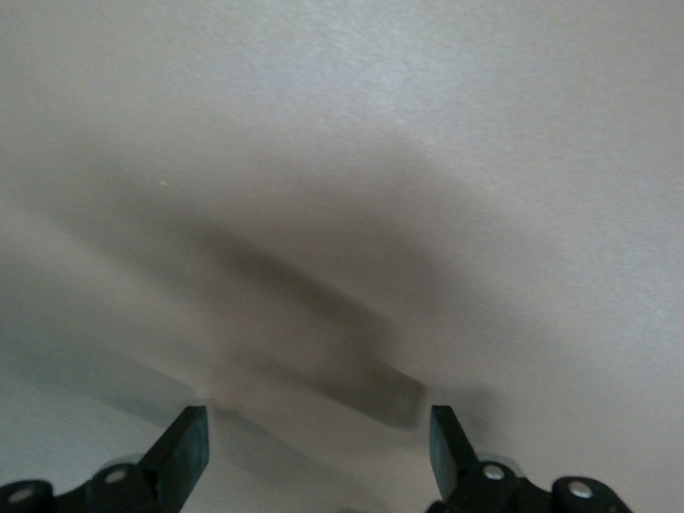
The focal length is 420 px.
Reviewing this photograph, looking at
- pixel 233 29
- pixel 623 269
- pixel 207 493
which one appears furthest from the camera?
pixel 207 493

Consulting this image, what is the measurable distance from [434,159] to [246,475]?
136 mm

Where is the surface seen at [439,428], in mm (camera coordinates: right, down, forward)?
(31, 54, 133)

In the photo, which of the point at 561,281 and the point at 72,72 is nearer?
the point at 72,72

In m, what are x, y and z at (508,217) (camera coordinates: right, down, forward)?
(0.053, -0.014, 0.134)

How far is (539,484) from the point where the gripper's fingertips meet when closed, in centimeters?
9.3

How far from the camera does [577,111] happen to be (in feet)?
0.411

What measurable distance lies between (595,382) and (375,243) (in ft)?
0.325

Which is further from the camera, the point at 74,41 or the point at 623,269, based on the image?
the point at 623,269

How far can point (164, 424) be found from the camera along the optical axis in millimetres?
153

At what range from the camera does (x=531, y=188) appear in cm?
13.2

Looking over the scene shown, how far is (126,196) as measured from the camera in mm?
130

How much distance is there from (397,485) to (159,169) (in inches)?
5.73

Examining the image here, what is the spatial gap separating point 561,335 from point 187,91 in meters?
0.148

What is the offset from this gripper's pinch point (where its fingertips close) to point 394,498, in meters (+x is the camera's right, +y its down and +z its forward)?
(0.030, 0.033, 0.001)

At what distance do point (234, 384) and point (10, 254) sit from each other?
0.085 meters

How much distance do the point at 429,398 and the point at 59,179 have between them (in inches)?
5.69

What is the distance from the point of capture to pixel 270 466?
160 millimetres

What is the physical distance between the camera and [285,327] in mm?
143

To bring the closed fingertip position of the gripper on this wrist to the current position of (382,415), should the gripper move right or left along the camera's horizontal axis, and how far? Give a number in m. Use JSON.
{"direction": "right", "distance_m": 0.024}

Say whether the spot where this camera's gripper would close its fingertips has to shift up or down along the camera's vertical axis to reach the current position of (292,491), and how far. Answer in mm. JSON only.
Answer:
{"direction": "down", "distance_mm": 29}

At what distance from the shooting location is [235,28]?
0.385 feet

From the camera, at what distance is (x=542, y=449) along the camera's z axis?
0.160m

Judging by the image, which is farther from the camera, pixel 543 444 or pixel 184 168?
pixel 543 444

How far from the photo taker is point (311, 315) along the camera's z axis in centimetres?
14.2

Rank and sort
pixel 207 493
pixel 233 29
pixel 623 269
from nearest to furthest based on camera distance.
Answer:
pixel 233 29
pixel 623 269
pixel 207 493

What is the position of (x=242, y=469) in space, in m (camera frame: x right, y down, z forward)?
(-0.040, 0.081, 0.160)
